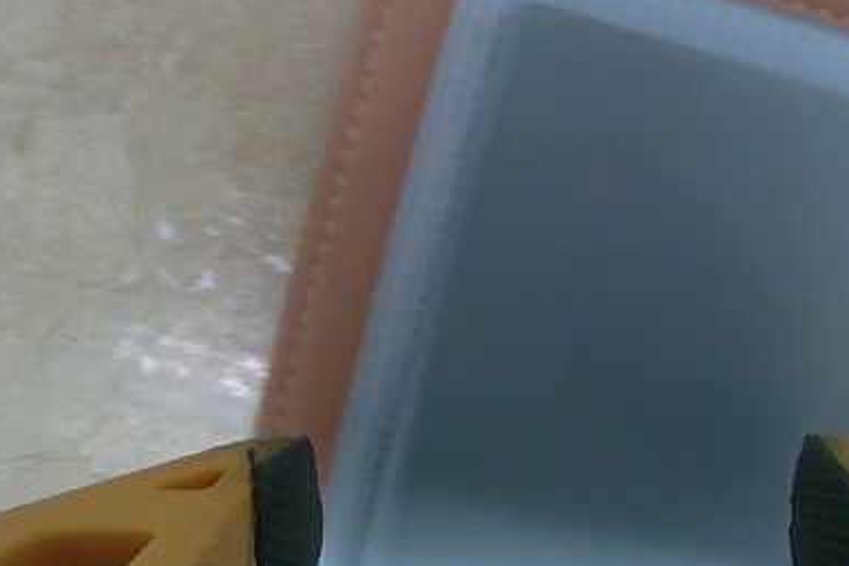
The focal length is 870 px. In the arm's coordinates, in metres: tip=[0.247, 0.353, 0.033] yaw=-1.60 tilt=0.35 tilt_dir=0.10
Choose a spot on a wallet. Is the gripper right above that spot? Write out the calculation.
Wallet: pixel (671, 211)
Spot straight below the gripper: (563, 406)
Offset right in the image ≈ 0.013 m
Offset up in the image ≈ 0.026 m
Image right, in the arm's axes = (cos(yaw), sin(yaw)) = (cos(-1.60), sin(-1.60)) = (-0.029, -1.000)
Image up, in the arm's axes = (-sin(yaw), cos(yaw)) = (1.000, -0.029)
Move = offset right × image right + offset up × image up = 0.013 × (-0.029, -1.000) + 0.026 × (1.000, -0.029) = (0.026, -0.014) m
Target = tip + move = (0.247, 0.353) + (0.026, -0.014) = (0.273, 0.339) m
Length of the move = √(0.026² + (-0.014)²) = 0.030 m
Lined up (within 0.02 m)? 0.030 ≥ 0.02, so no
